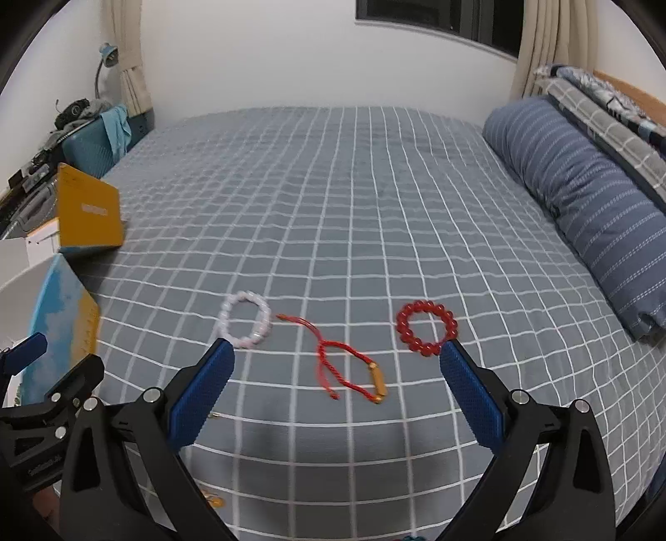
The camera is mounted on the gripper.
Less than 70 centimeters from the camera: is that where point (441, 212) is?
yes
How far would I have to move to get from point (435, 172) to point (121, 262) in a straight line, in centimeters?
That's roughly 72.9 centimeters.
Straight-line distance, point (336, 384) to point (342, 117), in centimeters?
Somewhere around 86.0 centimeters.
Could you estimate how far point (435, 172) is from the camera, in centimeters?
The depth is 59.9 centimeters.
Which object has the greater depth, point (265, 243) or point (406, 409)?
I think point (265, 243).
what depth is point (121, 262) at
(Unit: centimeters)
About 32.8 centimeters from the camera.
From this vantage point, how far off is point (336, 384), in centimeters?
Estimated at 22.1 centimeters.
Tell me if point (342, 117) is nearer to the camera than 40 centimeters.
no
